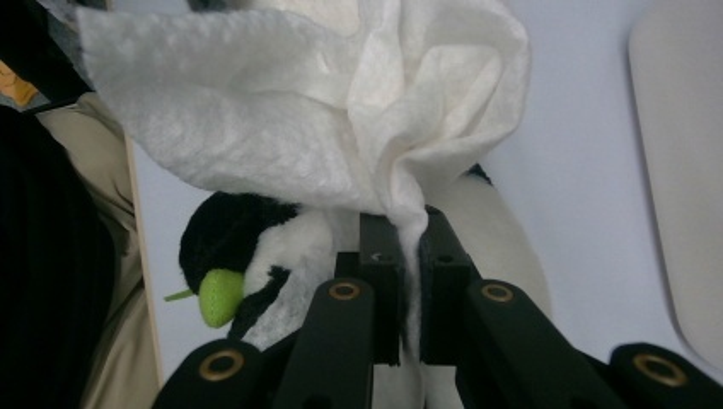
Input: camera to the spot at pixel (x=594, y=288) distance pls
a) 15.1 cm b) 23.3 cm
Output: b)
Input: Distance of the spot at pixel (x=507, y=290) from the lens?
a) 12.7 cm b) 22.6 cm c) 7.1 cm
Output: c)
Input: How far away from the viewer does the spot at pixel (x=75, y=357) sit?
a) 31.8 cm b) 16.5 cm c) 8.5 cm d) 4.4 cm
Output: a)
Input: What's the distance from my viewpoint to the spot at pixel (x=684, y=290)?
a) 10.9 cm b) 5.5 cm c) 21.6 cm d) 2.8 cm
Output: c)
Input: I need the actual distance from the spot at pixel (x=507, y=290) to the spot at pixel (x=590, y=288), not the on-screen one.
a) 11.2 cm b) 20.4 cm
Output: b)
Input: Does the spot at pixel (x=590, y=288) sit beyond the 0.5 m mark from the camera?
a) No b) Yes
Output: a)
